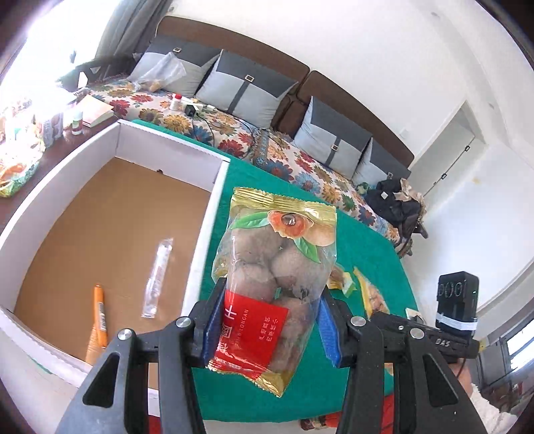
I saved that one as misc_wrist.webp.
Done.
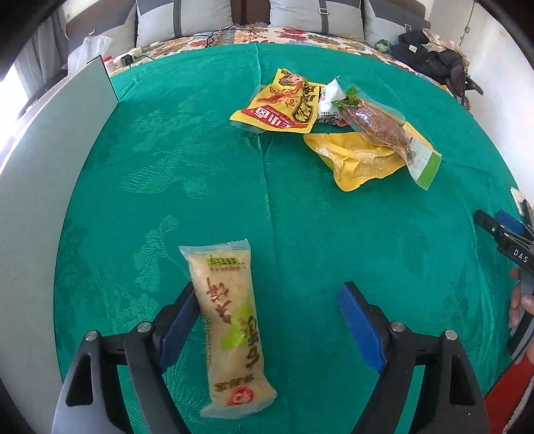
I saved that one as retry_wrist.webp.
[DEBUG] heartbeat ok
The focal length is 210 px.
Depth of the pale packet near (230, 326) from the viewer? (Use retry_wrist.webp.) Roughly 94 mm.
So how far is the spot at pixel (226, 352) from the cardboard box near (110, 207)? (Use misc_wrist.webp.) approx 409 mm
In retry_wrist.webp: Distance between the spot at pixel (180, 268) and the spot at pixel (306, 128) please About 147 mm apart.
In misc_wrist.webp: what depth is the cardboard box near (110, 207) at Roughly 334 mm.
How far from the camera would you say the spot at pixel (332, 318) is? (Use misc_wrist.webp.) About 82 mm.
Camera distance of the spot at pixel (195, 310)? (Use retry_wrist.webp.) Close to 97 mm.
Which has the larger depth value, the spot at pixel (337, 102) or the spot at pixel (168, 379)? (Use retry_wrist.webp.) The spot at pixel (337, 102), it's more distant.
